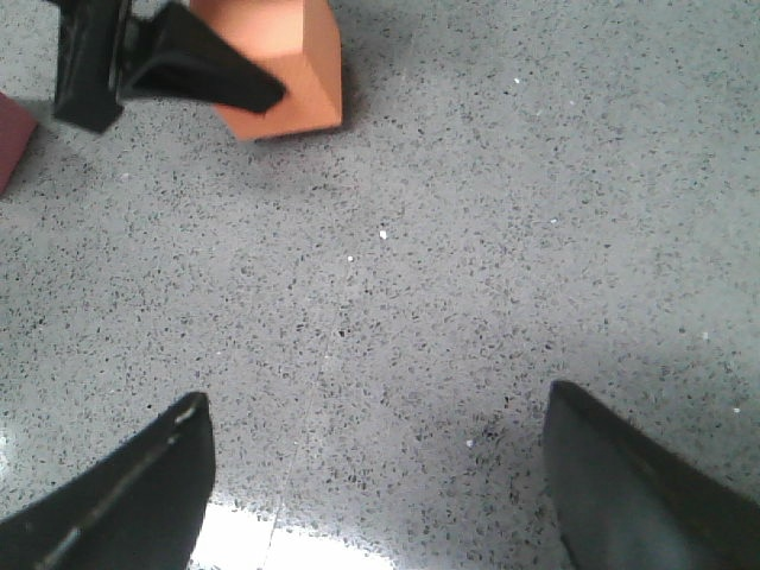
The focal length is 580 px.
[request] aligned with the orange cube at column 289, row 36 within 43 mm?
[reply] No.
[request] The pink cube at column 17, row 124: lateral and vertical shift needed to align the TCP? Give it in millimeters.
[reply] left 228 / up 28
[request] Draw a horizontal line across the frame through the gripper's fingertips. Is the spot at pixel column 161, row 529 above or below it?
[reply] Below.
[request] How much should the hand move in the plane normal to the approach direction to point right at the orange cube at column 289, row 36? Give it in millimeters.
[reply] left 45 / up 77
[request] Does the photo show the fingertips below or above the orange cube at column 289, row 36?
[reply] Below.
